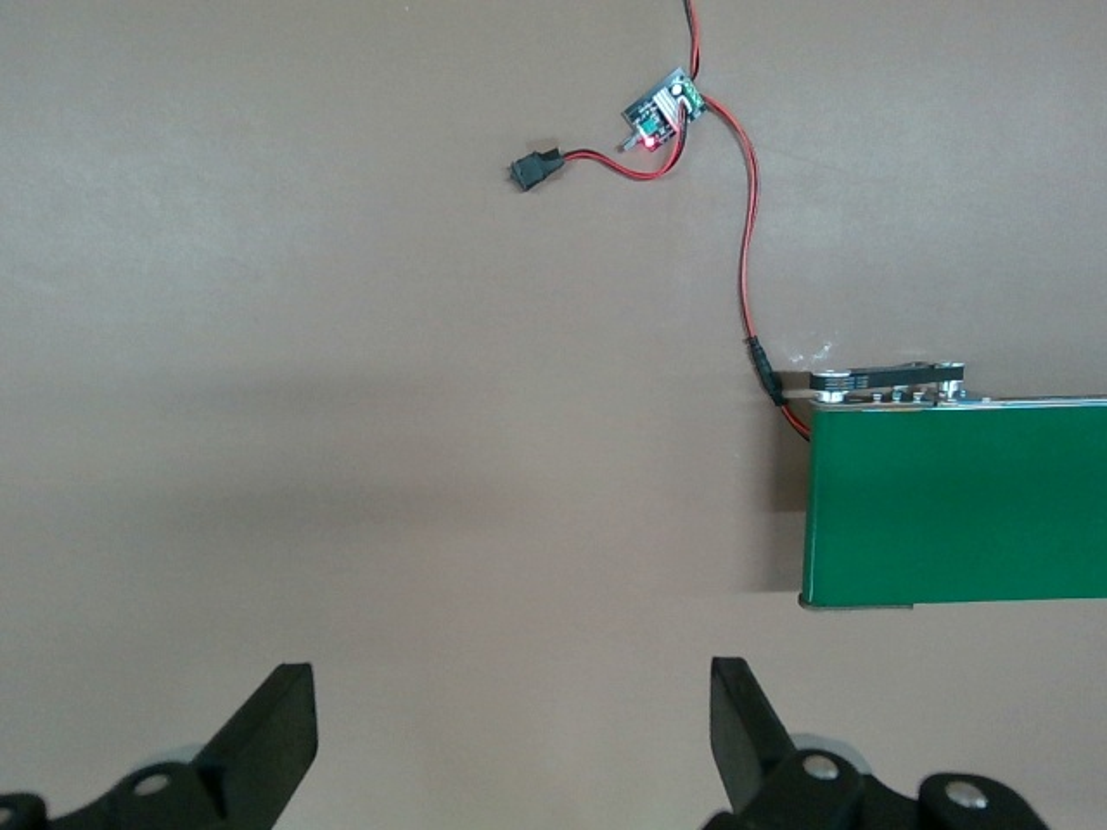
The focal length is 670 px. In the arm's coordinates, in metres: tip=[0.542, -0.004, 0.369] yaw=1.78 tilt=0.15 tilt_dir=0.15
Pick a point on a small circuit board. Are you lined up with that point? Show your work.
Small circuit board: at (651, 116)
Where the gripper would land: (549, 390)
Offset right in the image: about 0.077 m
Offset up in the image: about 0.200 m
Image right, in the arm's axes = (cos(yaw), sin(yaw)) = (cos(1.78), sin(1.78)) = (-0.208, 0.978)
Image up, in the arm's axes = (-sin(yaw), cos(yaw)) = (-0.978, -0.208)
Move = offset right * image right + offset up * image up = 0.077 * (-0.208, 0.978) + 0.200 * (-0.978, -0.208) = (-0.212, 0.034) m
Target = tip + move = (0.542, -0.004) + (-0.212, 0.034) = (0.330, 0.030) m
Distance to move = sqrt((-0.212)^2 + 0.034^2) = 0.215 m
Lined up (within 0.02 m)? 0.215 >= 0.02, so no
